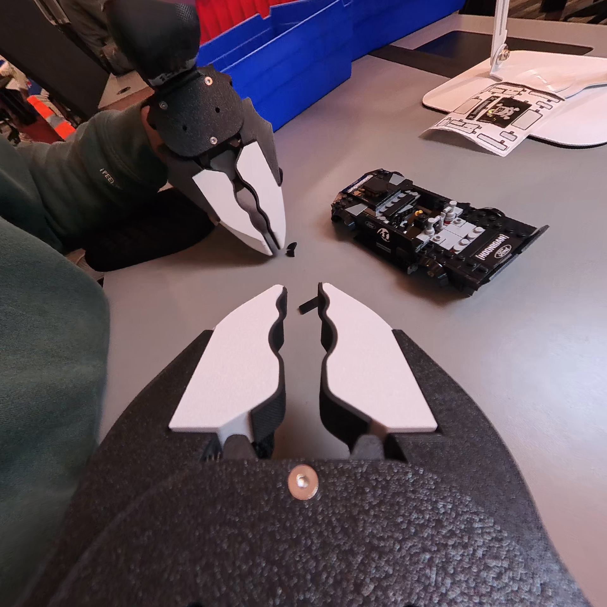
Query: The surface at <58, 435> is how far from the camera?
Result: About 18.2 centimeters.
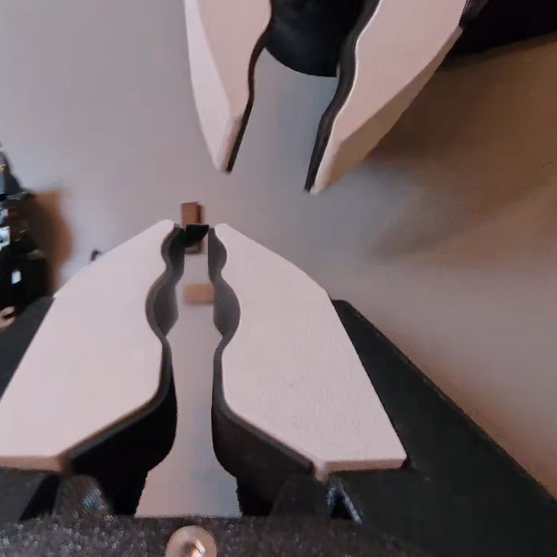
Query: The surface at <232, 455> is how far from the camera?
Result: About 7.3 centimeters.
